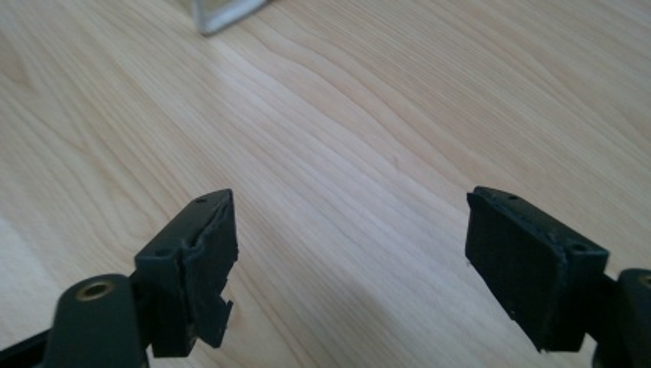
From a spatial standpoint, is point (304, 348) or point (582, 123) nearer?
point (304, 348)

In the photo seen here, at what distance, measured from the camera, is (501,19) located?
23.2 cm

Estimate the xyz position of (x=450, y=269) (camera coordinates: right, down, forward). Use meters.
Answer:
(0.055, 0.038, 0.146)

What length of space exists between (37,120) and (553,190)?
25.4 centimetres

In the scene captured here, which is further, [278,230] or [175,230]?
[278,230]

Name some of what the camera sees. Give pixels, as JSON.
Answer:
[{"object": "bag", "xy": [223, 14]}]

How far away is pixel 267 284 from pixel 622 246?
17.1 cm

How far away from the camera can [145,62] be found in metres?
0.176

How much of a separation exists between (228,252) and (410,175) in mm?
105

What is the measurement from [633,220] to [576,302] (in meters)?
0.152

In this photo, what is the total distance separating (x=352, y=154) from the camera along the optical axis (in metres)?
0.167

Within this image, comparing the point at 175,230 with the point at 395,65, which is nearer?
the point at 175,230

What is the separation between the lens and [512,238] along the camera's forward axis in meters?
0.077

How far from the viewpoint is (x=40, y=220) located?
13.4 cm

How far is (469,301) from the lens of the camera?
141mm

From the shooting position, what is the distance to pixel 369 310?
0.442 feet

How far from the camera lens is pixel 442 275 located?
145 millimetres

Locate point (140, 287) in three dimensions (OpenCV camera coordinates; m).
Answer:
(-0.035, 0.020, 0.063)
